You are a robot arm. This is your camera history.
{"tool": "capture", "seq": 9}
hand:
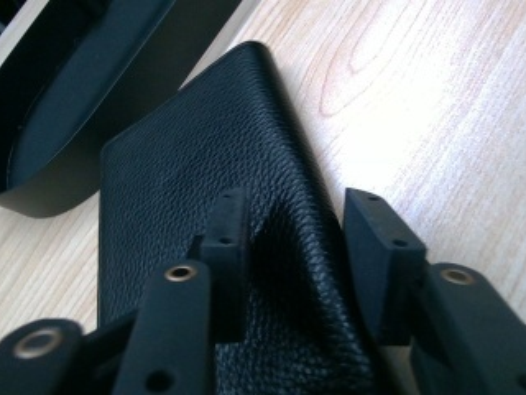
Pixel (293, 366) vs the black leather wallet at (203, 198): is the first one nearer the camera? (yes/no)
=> yes
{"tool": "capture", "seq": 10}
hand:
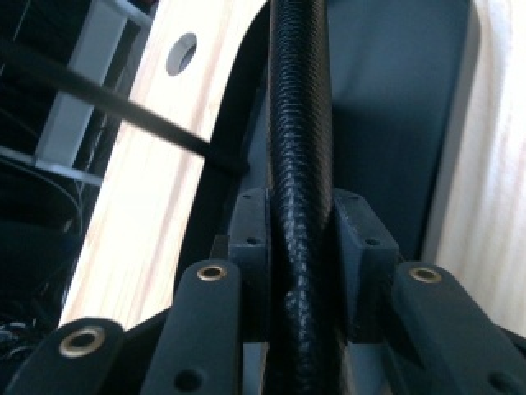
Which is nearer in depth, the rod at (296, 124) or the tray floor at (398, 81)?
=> the rod
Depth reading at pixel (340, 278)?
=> 8.6cm
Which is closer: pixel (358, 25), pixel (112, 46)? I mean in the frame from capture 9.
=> pixel (358, 25)
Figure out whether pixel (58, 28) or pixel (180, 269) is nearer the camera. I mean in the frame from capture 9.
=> pixel (180, 269)
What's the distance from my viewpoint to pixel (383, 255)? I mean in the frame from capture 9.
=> 7.1cm
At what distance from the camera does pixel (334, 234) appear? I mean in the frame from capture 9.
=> 9.3cm
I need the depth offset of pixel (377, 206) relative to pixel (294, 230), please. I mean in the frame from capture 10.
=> 10.9cm
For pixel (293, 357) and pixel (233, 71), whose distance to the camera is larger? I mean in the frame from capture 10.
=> pixel (233, 71)
